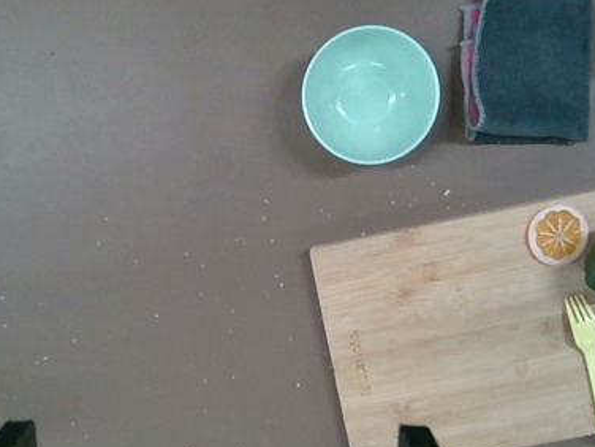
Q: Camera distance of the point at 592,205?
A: approximately 59.1 cm
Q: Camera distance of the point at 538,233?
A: approximately 58.9 cm
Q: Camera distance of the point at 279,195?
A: approximately 60.3 cm
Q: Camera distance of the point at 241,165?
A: approximately 59.9 cm
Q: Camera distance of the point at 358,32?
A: approximately 53.5 cm
